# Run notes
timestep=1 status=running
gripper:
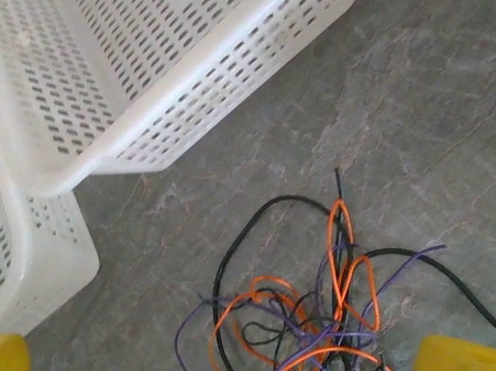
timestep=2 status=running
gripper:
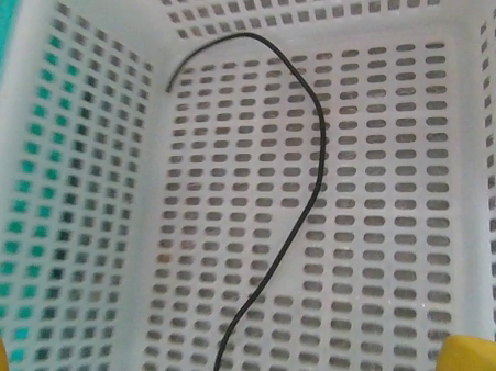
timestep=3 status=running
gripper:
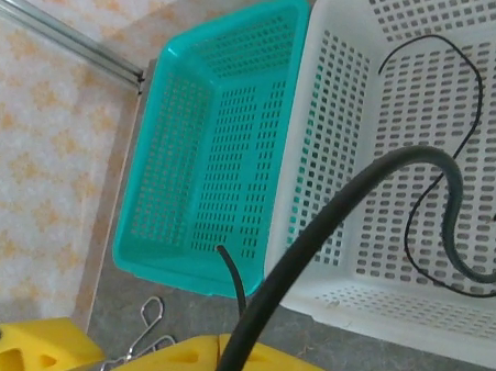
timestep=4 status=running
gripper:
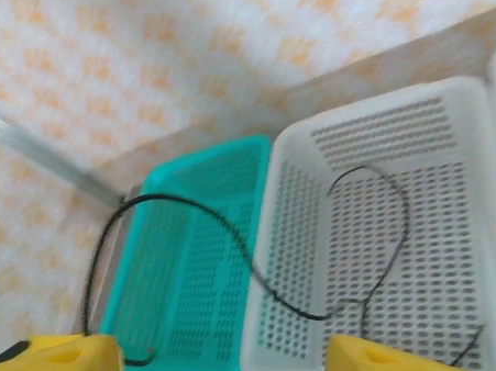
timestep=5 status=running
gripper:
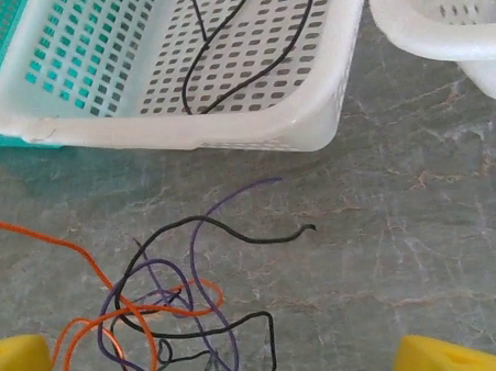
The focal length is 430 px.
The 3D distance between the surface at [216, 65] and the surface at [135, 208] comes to 0.13 m.
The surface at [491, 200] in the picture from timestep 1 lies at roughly 0.23 m from the camera.
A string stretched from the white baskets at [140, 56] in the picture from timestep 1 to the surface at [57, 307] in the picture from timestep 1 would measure 0.22 m.
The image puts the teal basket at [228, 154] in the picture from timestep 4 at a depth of 0.67 m.
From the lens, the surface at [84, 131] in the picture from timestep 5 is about 0.24 m away.
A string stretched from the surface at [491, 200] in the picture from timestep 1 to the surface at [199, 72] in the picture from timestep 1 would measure 0.17 m.
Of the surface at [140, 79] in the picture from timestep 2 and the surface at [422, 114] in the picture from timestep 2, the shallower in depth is the surface at [422, 114] in the picture from timestep 2.
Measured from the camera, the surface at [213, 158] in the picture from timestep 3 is 0.66 m away.
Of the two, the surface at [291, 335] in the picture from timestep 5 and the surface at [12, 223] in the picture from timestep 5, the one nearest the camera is the surface at [291, 335] in the picture from timestep 5.
